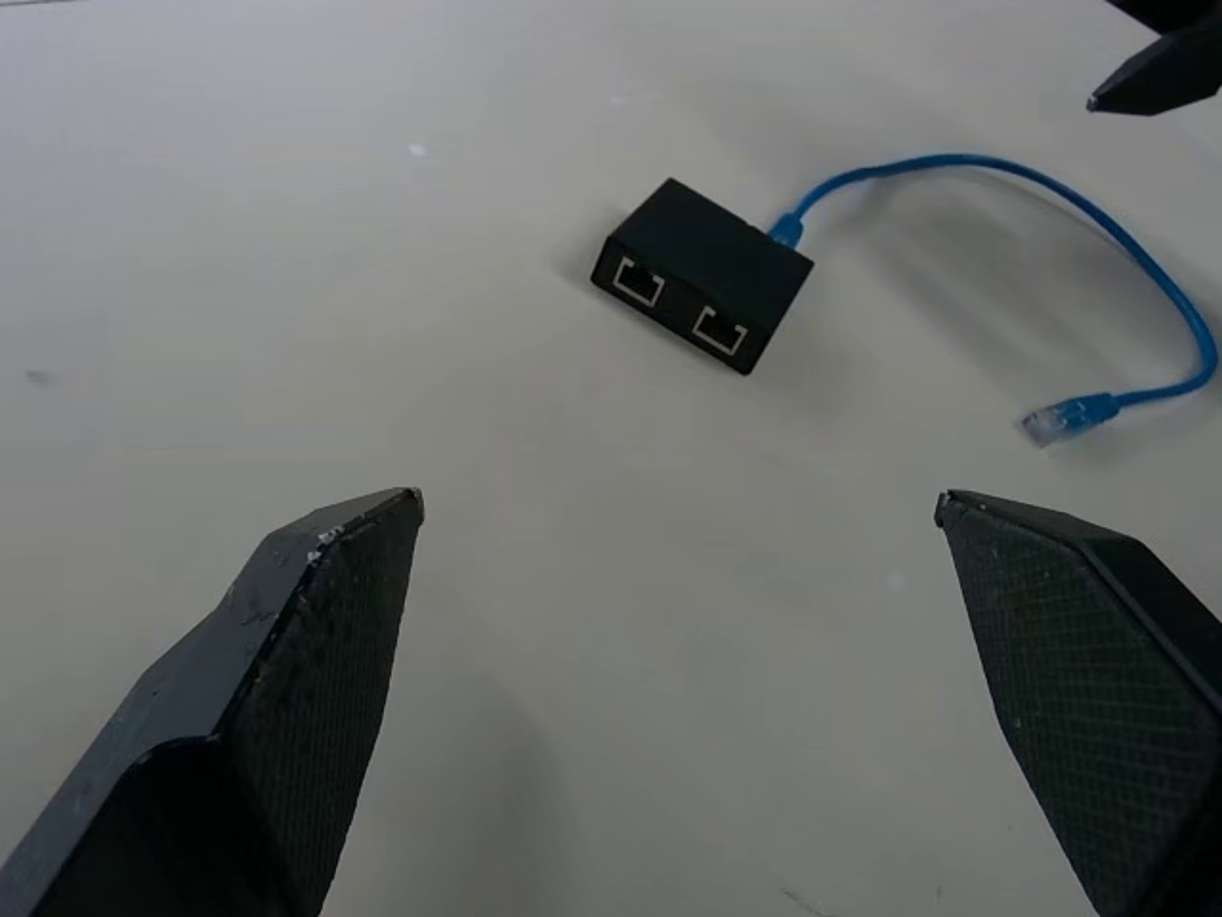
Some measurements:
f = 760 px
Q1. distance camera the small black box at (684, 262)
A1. 20cm.

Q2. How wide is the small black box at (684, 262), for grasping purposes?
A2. 5cm.

